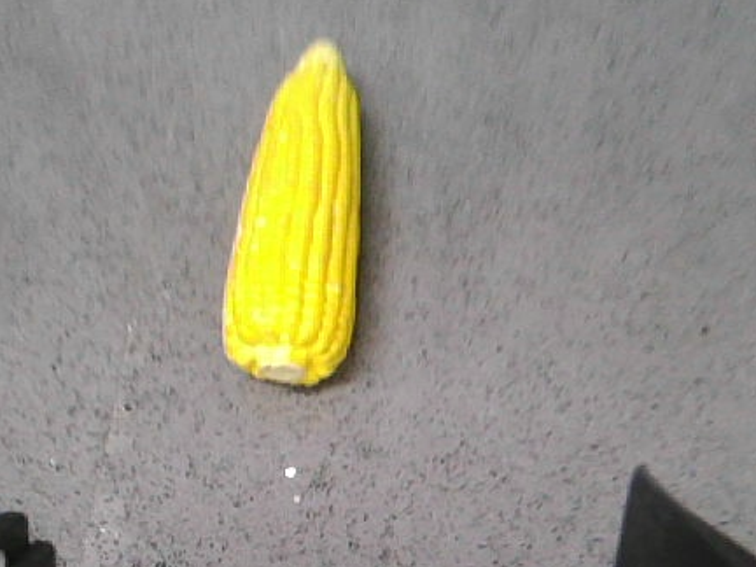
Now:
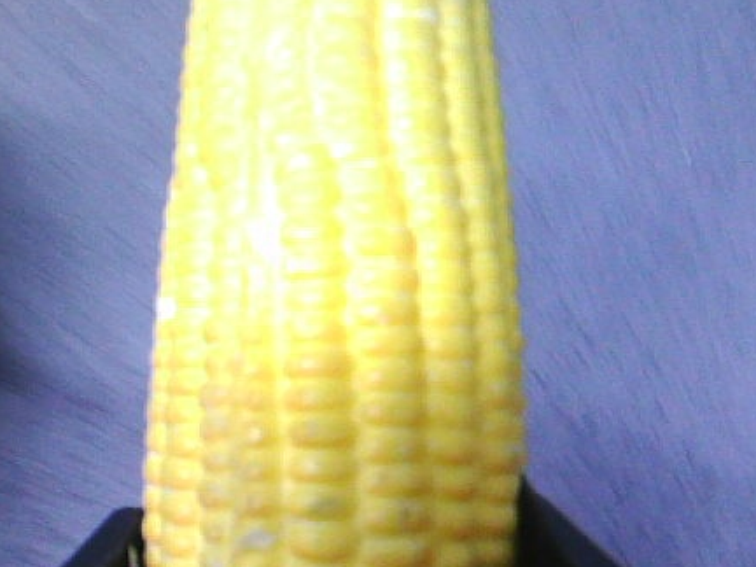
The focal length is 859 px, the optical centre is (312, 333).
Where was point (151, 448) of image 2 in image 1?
moved
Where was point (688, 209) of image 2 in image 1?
[379, 25]
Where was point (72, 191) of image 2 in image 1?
out of view
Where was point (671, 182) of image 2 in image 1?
[365, 12]
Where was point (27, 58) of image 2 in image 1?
out of view
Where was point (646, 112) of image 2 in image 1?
out of view
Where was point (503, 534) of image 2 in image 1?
on the gripper
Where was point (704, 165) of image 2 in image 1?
out of view
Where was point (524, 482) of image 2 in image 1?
on the gripper
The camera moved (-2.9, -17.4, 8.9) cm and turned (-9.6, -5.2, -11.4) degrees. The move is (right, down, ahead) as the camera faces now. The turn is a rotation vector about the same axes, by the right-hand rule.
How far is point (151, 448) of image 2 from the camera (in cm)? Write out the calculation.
Match in image 1: it moved, so can't triangulate
Depth by eye ≈ 10.5 cm
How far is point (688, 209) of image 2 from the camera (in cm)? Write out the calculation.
Match in image 1: (379, 25)
Lens distortion: small
Without the rotation = (379, 25) rotated by (9.6, 5.2, 11.4) degrees = (547, -125)
Shift in y = -125 - 209 = -334 px
Pixels from centre = -125 - 333 = -458 px
Depth = (focal length * move down - pixels from centre * move ahead) / shift = (859 * (-17.4) - (-458) * 8.9) / (-334) = (-14946.6 - (-4076.2)) / (-334) = -10870.4 / (-334) = 32.5 cm
